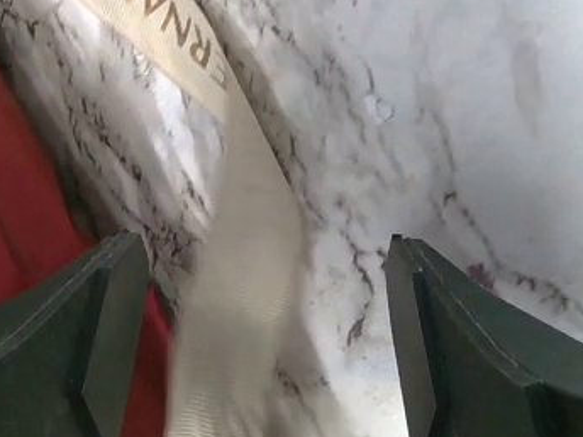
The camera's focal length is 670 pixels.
closest to cam between the spot at pixel [404, 94] and the spot at pixel [419, 393]? Tell me briefly. The spot at pixel [419, 393] is in front.
Distance of the spot at pixel [560, 39] from the lens? Tell me briefly. The spot at pixel [560, 39] sits about 128 millimetres away.
For this image, determine the depth of the spot at pixel [121, 246]. Tell me briefly. Looks like 133 millimetres.
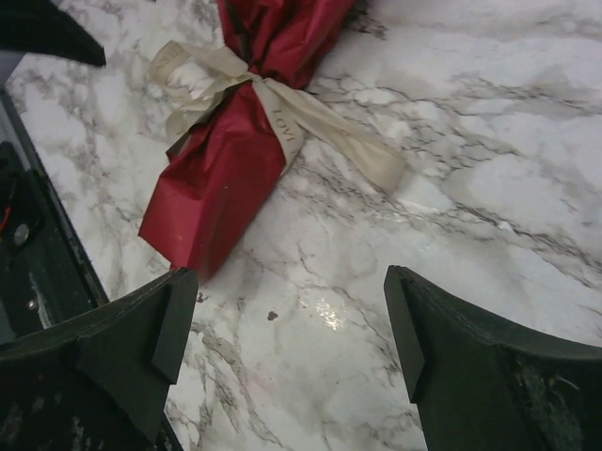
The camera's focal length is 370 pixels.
closest to cam between the spot at pixel [315, 153] and the spot at pixel [4, 181]? Tell me briefly. The spot at pixel [315, 153] is in front.
Distance of the spot at pixel [492, 167] from the lens? Tell me briefly. The spot at pixel [492, 167] sits about 258 millimetres away.
For this image, determine the depth of the spot at pixel [562, 57]. Tell me briefly. Looks like 254 millimetres.
